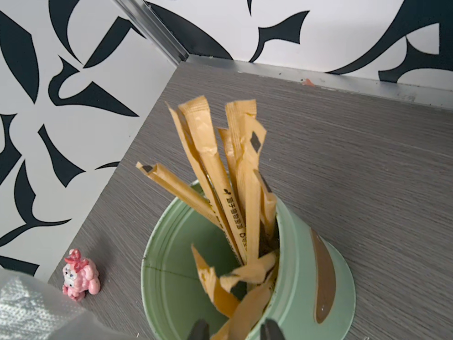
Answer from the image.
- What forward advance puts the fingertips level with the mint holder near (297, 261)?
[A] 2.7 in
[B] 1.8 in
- A
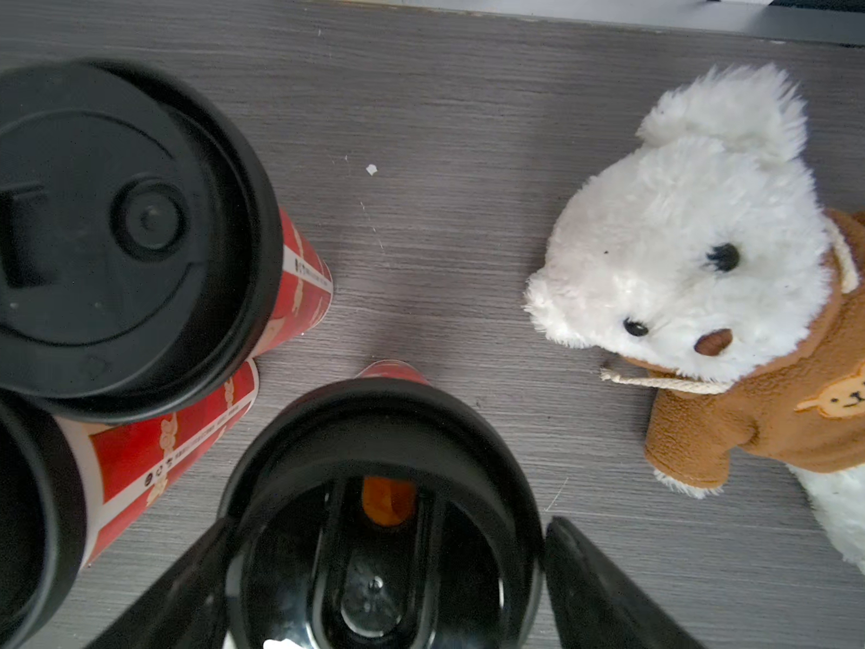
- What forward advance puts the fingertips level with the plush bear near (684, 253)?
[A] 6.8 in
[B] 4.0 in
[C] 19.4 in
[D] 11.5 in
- B
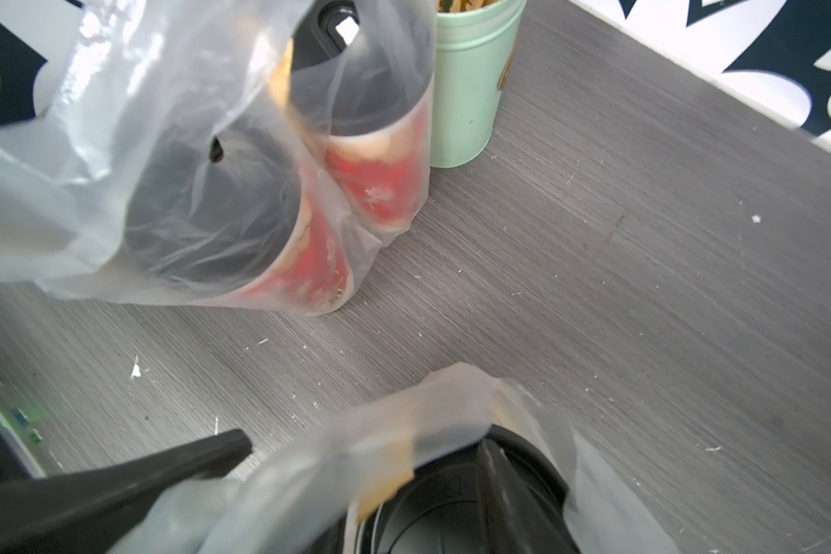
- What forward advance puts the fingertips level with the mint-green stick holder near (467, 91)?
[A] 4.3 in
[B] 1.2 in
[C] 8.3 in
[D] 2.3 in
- C
